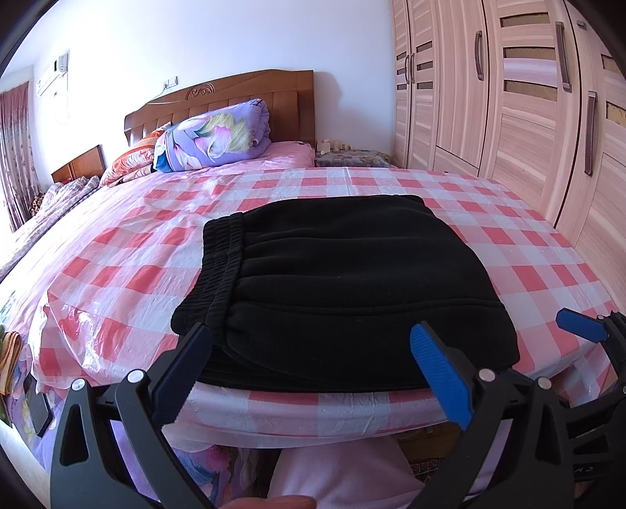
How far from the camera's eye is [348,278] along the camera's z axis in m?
0.187

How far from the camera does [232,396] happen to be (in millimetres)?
171

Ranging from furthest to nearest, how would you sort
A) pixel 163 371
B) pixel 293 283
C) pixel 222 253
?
pixel 222 253
pixel 293 283
pixel 163 371

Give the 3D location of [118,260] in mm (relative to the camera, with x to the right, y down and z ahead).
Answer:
(-355, 5, 336)

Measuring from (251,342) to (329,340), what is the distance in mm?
50

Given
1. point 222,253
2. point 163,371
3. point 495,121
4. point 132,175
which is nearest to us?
point 163,371

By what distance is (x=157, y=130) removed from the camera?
143.2 centimetres

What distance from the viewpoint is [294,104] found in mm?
1473

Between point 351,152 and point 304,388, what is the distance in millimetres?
1794

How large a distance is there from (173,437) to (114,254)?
1.156ft

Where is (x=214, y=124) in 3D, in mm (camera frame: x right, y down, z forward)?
(-539, -734, 1112)

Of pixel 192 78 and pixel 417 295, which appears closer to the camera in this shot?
pixel 417 295

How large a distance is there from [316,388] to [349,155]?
1.682 m

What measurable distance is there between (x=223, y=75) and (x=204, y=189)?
1600mm

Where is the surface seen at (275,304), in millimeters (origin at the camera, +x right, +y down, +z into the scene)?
(-26, 33, 165)

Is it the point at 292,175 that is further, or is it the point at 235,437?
the point at 292,175

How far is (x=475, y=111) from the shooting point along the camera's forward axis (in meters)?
0.620

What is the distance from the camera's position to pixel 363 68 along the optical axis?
1385 mm

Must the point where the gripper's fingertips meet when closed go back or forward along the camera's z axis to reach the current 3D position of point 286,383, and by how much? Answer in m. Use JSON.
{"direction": "forward", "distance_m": 0.042}

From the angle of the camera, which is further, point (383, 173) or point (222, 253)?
point (383, 173)

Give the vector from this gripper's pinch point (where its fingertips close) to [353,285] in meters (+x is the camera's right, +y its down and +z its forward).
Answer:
(0.031, -0.014, 0.047)

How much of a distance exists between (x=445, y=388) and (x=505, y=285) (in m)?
0.280

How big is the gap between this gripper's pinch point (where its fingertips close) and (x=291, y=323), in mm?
27

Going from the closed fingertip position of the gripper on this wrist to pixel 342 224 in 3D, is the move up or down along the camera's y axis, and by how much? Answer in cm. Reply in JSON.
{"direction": "up", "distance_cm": 7.1}

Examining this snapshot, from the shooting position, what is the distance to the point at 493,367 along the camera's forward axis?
13.5 centimetres

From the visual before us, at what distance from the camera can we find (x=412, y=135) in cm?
128.5

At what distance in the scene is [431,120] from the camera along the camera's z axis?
993 millimetres
